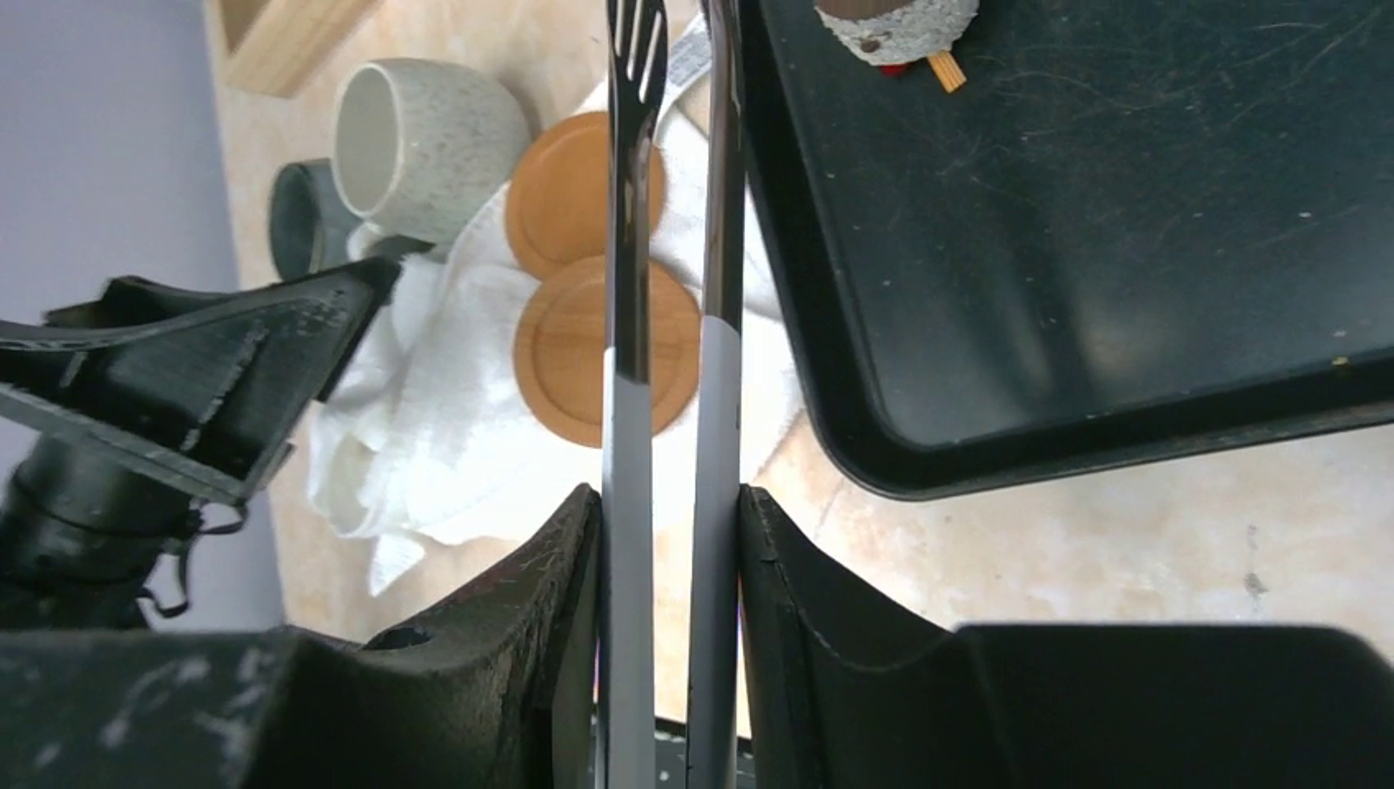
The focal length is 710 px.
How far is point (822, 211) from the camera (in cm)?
29.1
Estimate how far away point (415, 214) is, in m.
0.37
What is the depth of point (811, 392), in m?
0.28
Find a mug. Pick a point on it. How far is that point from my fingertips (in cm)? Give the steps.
Where the fingertips would meet: pixel (678, 497), depth ≈ 14.9 cm
Mug: pixel (433, 138), depth ≈ 34.7 cm
Forward = object depth - fingertip depth = 34.7 - 14.9 = 19.8 cm
Right of the fingertips ≈ -12.6 cm
Down from the fingertips ≈ -14.8 cm
Distance = √(forward² + right² + down²) = √(19.8² + (-12.6)² + (-14.8)²) = 27.7 cm
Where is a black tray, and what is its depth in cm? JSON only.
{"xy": [1082, 242], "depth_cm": 23.1}
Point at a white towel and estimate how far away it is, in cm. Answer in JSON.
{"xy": [438, 464], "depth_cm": 34.5}
